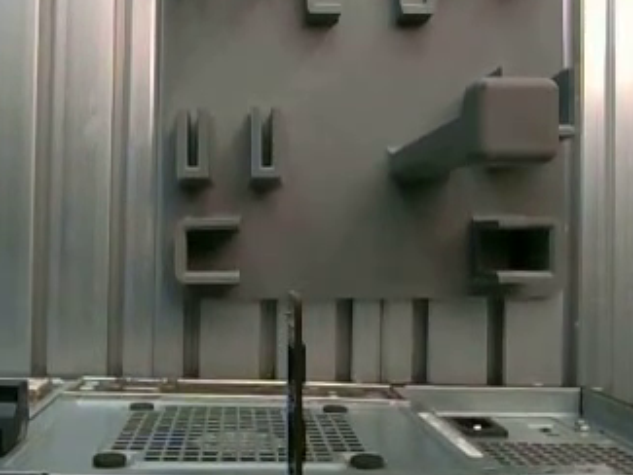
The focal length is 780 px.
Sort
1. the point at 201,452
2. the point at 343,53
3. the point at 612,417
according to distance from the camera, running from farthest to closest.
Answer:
the point at 343,53, the point at 612,417, the point at 201,452

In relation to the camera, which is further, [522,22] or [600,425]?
[522,22]

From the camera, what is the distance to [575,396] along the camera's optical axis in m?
0.404

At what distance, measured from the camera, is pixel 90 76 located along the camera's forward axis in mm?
392

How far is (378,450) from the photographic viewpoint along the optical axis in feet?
0.871

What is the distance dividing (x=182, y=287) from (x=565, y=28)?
243mm

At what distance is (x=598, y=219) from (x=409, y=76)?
0.124 metres

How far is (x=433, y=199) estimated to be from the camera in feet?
1.327

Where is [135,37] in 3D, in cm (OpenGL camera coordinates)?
(-9.4, 10.4, -39.5)

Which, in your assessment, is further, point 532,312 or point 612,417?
point 532,312

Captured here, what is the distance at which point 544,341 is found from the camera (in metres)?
0.413

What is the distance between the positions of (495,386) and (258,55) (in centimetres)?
20.8

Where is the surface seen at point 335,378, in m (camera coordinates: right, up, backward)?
(0.009, -0.073, -0.401)

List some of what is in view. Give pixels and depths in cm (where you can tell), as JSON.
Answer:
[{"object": "plate", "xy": [365, 154], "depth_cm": 40.1}, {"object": "ram", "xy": [295, 388]}]

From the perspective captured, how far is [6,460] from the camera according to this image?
0.236 m

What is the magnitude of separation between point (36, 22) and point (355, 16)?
6.52 inches

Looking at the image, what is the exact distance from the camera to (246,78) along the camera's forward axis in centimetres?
39.5

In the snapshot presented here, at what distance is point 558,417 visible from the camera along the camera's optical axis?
396 mm
